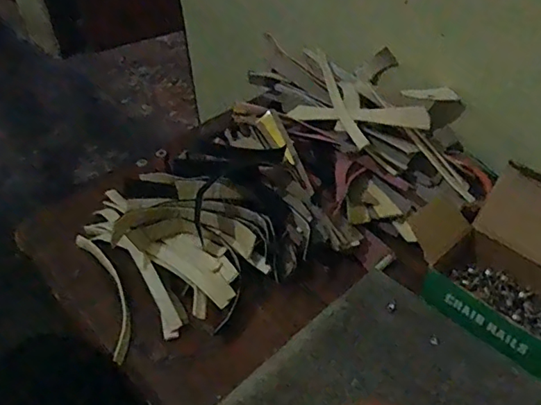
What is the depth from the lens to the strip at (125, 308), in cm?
49.7
